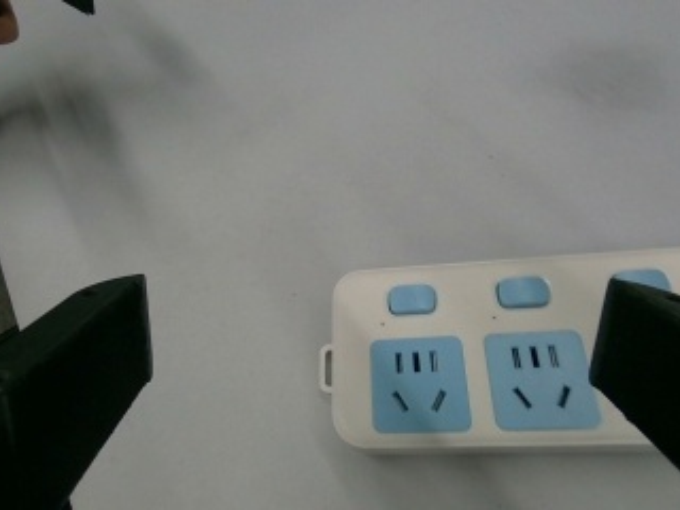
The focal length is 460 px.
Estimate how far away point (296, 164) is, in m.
0.268
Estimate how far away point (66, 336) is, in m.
0.068
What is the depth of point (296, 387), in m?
0.207
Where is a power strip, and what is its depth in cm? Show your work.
Position in the image: (455, 355)
Opposite edges: (542, 259), (556, 448)
Apparent size = √((556 − 542)² + (448 − 259)²) = 190 px
Actual size ≈ 7.0 cm
Depth = focal length × actual size / apparent size = 460 × 7.0 / 190 = 16.9 cm
